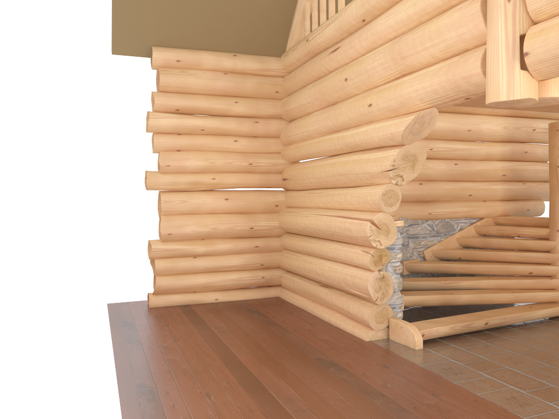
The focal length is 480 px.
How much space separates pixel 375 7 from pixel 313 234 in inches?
133

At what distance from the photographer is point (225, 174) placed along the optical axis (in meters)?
8.60

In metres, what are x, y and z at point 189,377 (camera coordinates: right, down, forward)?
(-0.92, 1.72, 4.94)

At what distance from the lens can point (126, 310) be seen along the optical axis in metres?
7.97

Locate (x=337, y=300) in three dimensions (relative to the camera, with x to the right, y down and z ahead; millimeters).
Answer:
(826, 1304, 6944)

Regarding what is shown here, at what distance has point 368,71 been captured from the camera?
601 cm

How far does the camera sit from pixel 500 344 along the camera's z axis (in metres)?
5.90

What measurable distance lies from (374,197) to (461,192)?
269 centimetres

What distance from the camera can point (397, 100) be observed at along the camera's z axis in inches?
214

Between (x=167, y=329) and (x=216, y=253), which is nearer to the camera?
(x=167, y=329)

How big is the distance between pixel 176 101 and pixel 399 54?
13.4 feet

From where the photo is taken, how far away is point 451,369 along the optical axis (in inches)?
200

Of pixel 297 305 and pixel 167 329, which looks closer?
pixel 167 329

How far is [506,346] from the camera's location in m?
5.83

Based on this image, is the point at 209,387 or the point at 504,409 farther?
the point at 209,387

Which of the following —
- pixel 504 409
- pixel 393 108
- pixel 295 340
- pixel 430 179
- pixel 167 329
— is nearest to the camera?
pixel 504 409

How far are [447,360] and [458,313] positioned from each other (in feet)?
7.59

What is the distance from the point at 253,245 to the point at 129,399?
14.9ft

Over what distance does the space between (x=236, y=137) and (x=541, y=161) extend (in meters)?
5.57

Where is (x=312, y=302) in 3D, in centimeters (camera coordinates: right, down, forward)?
(53, 149, 775)

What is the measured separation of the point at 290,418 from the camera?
399 cm

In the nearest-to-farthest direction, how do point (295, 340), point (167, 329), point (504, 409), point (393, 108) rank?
point (504, 409) < point (393, 108) < point (295, 340) < point (167, 329)

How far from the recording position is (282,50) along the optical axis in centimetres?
880
